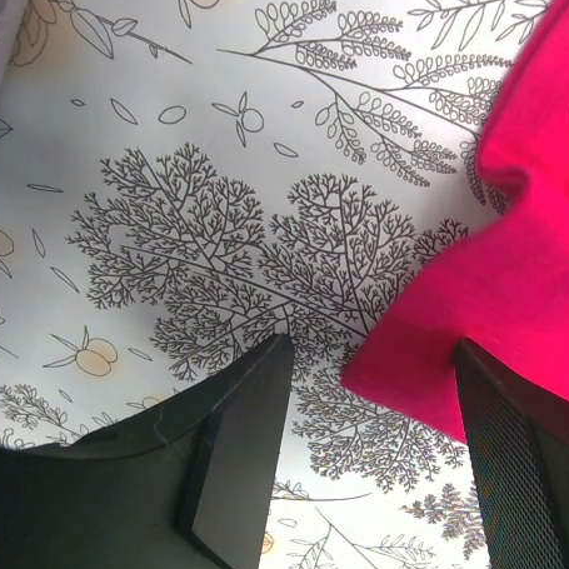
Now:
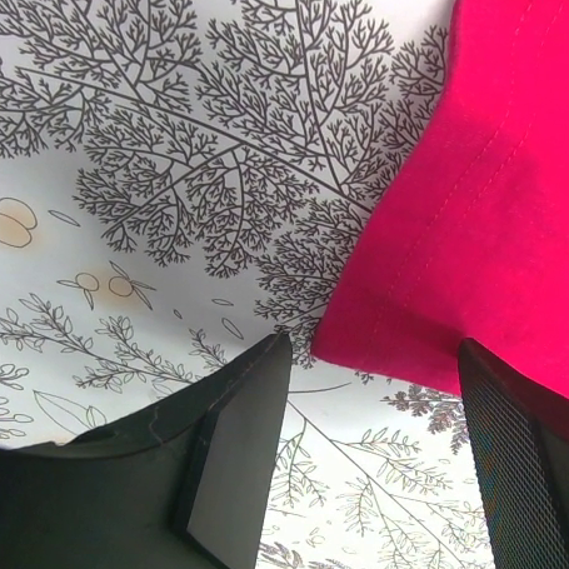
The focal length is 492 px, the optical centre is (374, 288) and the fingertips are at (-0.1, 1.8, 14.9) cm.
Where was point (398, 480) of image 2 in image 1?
out of view
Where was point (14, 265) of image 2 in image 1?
[93, 390]
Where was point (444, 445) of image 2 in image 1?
[457, 551]
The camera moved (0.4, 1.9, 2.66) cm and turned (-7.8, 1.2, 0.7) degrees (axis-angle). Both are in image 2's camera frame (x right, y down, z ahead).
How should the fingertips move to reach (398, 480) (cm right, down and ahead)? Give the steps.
In image 1: out of view, so can't triangulate
Depth: about 19.0 cm
Right of the camera = (x - centre x) * depth / focal length = (398 - 374) * 19.0 / 492 = 0.9 cm
Down from the camera = (y - centre y) * depth / focal length = (480 - 288) * 19.0 / 492 = 7.4 cm
Offset = (right, down, depth) - fingertips = (0.9, 7.4, 19.0) - (-0.1, 1.8, 14.9) = (1.0, 5.6, 4.1) cm
Between the fingers? no
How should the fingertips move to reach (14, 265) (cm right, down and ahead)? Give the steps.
In image 1: (93, 390)
Lens distortion: small
Corrected for the turn = (93, 390) rotated by (7.8, -1.2, -0.7) degrees = (86, 326)
Parallax in x = 86 - 14 = 72 px
Pixels from centre = 86 - 374 = -288 px
Depth = (focal length * move right - pixels from centre * move ahead) / parallax = (492 * 0.4 - (-288) * 2.66) / 72 = (196.8 - (-766.08)) / 72 = 962.88 / 72 = 13.4 cm
Right of the camera = (x - centre x) * depth / focal length = (14 - 374) * 13.4 / 492 = -9.8 cm
Down from the camera = (y - centre y) * depth / focal length = (265 - 288) * 13.4 / 492 = -0.6 cm
Offset = (right, down, depth) - fingertips = (-9.8, -0.6, 13.4) - (-0.1, 1.8, 14.9) = (-9.7, -2.4, -1.5) cm
Between the fingers? no
